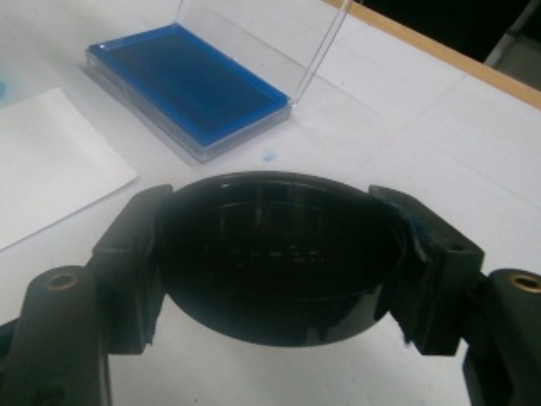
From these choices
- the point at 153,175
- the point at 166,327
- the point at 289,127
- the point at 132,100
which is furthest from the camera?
the point at 289,127

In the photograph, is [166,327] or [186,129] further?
[186,129]

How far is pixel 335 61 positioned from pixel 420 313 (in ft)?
1.036

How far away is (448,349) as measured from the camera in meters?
0.082

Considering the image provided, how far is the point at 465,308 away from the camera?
0.252 feet

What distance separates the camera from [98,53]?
0.259 meters

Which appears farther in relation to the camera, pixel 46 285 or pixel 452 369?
pixel 452 369

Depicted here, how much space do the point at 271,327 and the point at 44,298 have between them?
4.3cm

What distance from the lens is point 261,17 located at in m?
0.287

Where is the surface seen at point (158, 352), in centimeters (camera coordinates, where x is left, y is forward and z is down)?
(4.8, 15.2, 6.3)

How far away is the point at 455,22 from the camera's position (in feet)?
4.958

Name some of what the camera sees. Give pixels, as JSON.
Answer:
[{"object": "black round cap", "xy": [279, 254]}]

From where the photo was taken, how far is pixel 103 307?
68 millimetres

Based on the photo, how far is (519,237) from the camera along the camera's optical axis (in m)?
0.247

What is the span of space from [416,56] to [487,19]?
1.346m

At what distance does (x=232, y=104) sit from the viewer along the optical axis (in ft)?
0.830

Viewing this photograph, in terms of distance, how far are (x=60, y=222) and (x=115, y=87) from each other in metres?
0.121

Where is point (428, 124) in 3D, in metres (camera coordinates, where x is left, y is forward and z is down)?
(-0.130, 0.315, -0.065)
